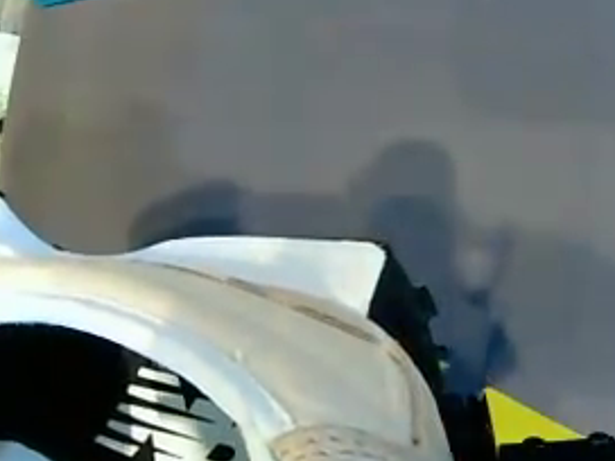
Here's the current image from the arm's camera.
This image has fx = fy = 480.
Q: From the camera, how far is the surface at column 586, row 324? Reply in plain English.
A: Roughly 38.3 centimeters.
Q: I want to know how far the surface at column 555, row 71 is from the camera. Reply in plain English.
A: The camera is 38.8 centimeters from the surface at column 555, row 71.
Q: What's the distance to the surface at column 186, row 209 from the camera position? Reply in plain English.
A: It's roughly 46.4 centimeters from the lens.
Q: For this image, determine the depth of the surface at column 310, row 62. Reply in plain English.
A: Close to 43.8 centimeters.
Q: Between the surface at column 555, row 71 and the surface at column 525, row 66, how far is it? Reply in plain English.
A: Somewhere around 3.0 centimeters.
